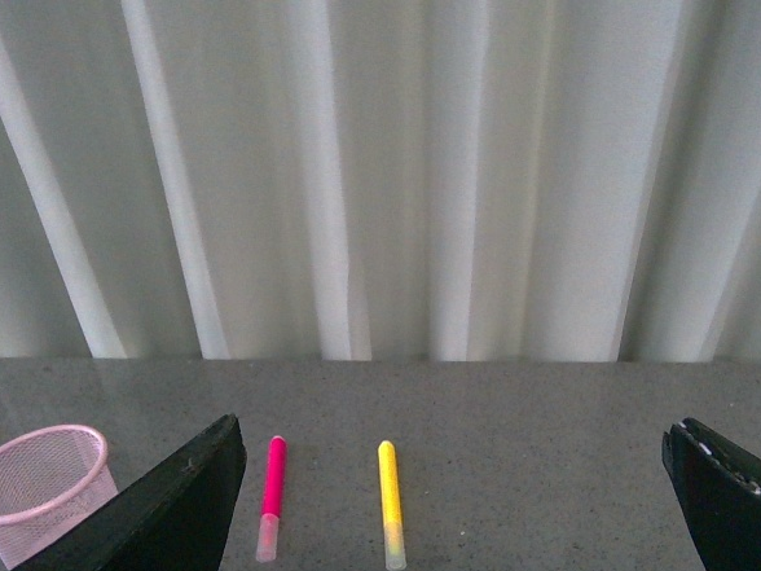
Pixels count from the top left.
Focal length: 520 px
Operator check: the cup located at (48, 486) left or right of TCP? Left.
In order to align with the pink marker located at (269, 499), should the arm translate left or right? I'm going with left.
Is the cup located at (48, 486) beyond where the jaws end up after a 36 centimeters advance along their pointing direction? no
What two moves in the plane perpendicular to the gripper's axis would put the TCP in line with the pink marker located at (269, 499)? Move 12.5 centimeters to the left and 28.8 centimeters down.
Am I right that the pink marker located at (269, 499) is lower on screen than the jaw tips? Yes.
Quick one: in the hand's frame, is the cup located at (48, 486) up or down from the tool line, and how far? The up/down offset of the cup located at (48, 486) from the tool axis, in the gripper's own frame, is 24.2 centimeters down.
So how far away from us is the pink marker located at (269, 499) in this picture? Around 44.2 centimeters.
